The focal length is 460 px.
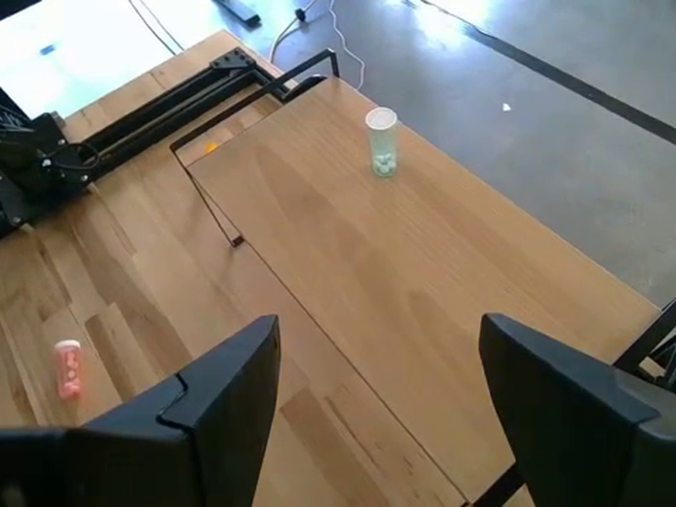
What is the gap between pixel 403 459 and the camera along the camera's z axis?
0.441m

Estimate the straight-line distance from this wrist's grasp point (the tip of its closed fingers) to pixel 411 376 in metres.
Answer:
0.238

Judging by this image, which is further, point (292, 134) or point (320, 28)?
point (320, 28)

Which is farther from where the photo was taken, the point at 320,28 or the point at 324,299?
the point at 320,28

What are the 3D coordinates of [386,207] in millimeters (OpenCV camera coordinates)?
(44, -41, 416)

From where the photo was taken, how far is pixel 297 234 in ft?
1.356

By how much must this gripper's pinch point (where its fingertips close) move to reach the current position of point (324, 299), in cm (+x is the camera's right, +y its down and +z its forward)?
(-2.3, 1.8, 26.6)

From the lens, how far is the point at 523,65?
6.324 ft

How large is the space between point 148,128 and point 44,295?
29.4 cm

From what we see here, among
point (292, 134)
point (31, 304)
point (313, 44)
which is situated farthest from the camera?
point (313, 44)

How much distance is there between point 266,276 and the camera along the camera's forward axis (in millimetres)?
570

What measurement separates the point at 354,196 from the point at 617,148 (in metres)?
1.594

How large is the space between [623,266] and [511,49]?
3.658 feet

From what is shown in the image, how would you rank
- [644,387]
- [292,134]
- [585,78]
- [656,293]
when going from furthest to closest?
[585,78], [656,293], [292,134], [644,387]

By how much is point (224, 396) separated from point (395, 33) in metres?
2.374

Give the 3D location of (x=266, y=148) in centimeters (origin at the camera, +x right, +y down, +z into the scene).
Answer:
(-7.3, -10.9, 47.7)

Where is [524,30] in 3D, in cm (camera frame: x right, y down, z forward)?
(84.0, -100.5, 204.6)

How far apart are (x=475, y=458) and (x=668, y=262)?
1.423 metres

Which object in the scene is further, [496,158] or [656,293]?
[496,158]

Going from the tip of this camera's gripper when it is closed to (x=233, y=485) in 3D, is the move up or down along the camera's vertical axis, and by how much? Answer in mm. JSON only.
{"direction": "down", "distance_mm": 19}

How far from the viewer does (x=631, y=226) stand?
4.788 ft

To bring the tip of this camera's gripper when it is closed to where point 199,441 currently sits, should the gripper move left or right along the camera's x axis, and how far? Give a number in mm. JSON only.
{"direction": "left", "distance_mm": 30}

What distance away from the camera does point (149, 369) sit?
0.526 metres

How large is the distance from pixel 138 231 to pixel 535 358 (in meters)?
0.638

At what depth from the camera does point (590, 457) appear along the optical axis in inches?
2.66

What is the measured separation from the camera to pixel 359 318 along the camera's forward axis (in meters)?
0.362

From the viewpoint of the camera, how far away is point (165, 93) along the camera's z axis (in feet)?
2.494
